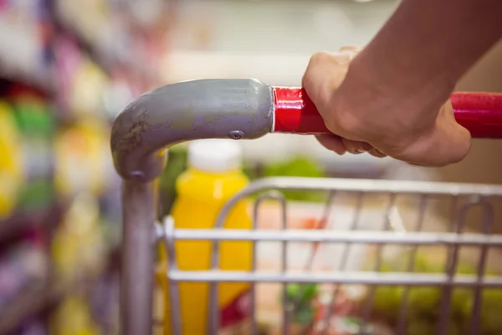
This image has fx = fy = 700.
The longest visible dimension of the bottle cap is 3.8 centimetres.
